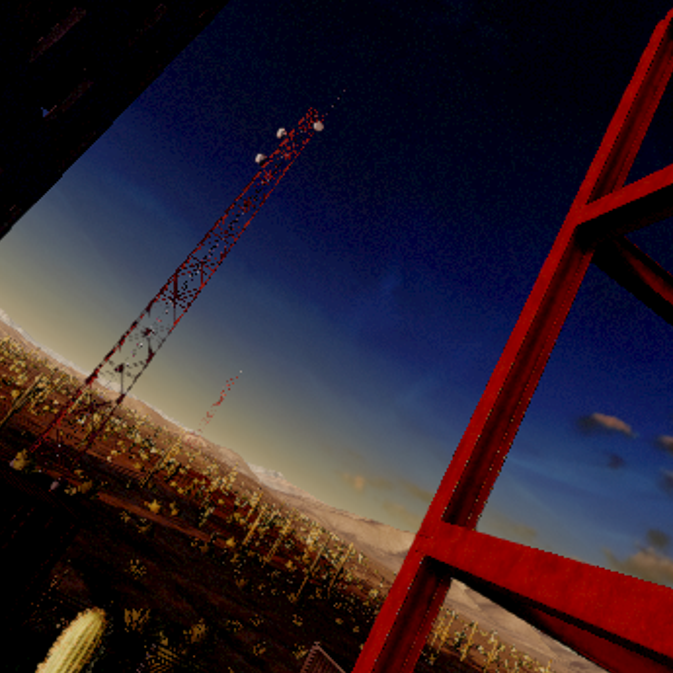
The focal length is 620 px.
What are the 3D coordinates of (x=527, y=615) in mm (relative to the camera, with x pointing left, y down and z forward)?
(-1962, 2714, 6431)

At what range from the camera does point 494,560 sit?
501 cm

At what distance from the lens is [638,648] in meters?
3.87

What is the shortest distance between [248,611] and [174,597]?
596 inches

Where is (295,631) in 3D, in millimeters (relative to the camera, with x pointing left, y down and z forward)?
(3678, 31982, 75640)

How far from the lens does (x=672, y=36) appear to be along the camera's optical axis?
8.25m

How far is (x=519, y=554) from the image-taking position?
477 centimetres

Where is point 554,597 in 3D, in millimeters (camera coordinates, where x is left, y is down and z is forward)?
(-1473, 1680, 4212)

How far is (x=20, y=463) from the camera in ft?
231

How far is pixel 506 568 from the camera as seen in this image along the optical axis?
4.83 meters

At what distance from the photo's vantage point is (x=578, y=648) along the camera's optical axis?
21.5 ft

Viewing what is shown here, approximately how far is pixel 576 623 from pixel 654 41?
7.85m

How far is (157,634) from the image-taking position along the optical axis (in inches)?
1688

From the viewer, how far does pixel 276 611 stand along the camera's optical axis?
80.1 m
